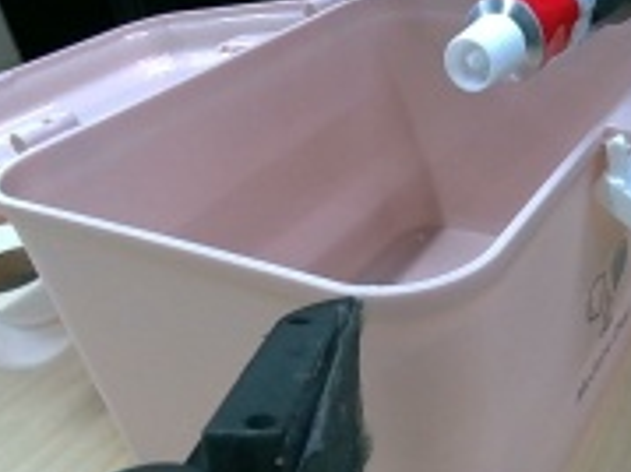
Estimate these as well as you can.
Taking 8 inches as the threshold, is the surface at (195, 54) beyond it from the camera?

yep

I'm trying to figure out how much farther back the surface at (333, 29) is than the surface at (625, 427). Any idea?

3.1 inches

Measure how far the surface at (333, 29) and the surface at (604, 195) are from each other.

7.0 inches

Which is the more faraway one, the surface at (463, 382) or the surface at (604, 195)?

the surface at (604, 195)

